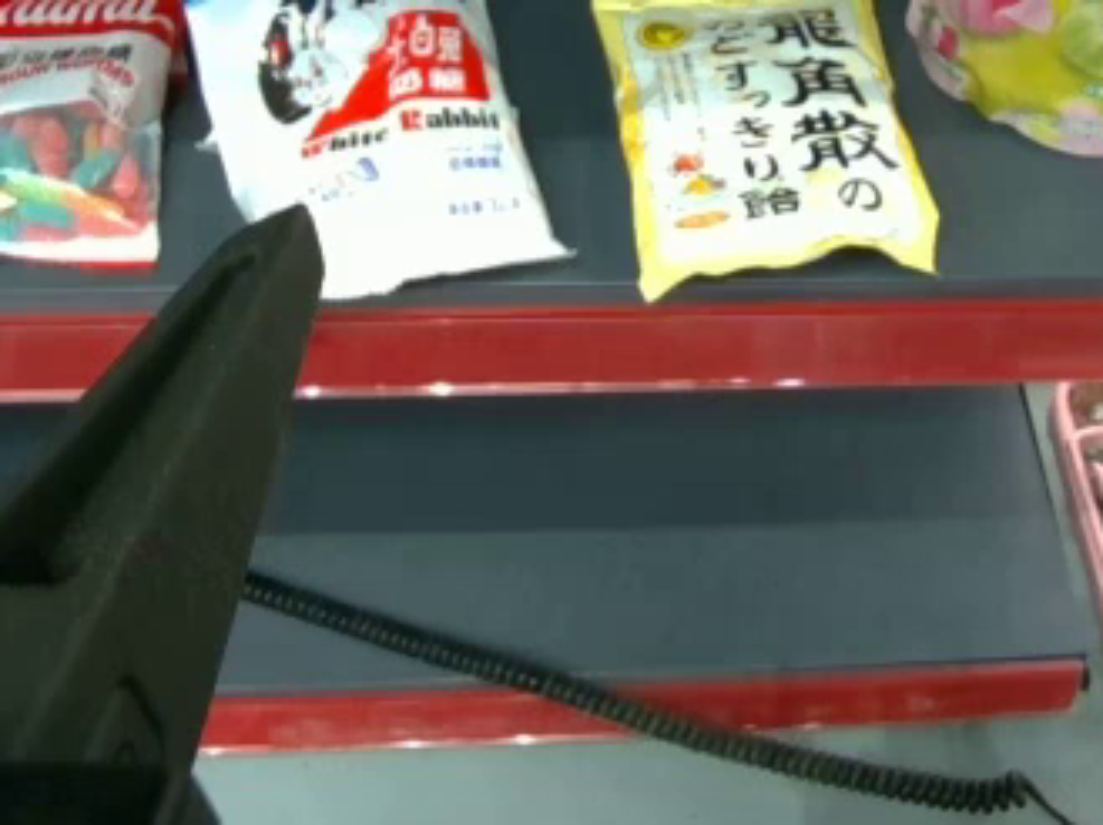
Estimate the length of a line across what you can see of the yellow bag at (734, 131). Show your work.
True size ≈ 12.0 cm
Edges: (624, 150), (892, 105)
Size in pixels = sqrt((892 - 624)^2 + (150 - 105)^2) = 272 px
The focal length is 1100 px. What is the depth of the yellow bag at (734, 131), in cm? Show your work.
Depth = focal length * true size / size in pixels = 1100 * 12.0 / 272 = 48.5 cm
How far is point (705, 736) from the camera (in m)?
0.726
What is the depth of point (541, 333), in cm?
44.4
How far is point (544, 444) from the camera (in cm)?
83.2
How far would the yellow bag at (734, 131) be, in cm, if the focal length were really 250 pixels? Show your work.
Depth = focal length * true size / size in pixels = 250 * 12.0 / 272 = 11.0 cm
